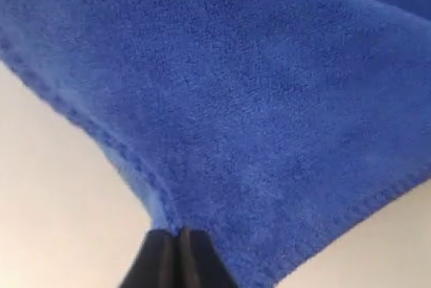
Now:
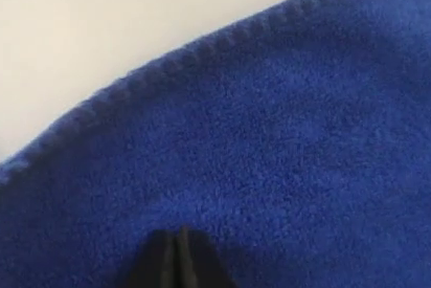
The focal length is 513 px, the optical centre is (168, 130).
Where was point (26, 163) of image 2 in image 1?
out of view
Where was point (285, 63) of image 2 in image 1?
out of view
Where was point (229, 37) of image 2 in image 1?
out of view
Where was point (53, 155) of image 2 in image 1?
out of view
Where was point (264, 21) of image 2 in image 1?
out of view
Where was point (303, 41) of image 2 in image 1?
out of view
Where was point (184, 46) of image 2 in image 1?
out of view
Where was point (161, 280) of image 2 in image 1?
on the gripper
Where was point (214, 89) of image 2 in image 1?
out of view
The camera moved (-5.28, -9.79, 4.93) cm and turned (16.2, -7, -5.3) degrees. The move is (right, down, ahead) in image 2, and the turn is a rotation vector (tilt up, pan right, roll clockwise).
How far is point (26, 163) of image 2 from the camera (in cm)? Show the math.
In image 1: out of view, so can't triangulate
Depth by eye ≈ 11.7 cm
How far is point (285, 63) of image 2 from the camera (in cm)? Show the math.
In image 1: out of view, so can't triangulate
Depth by eye ≈ 12.8 cm
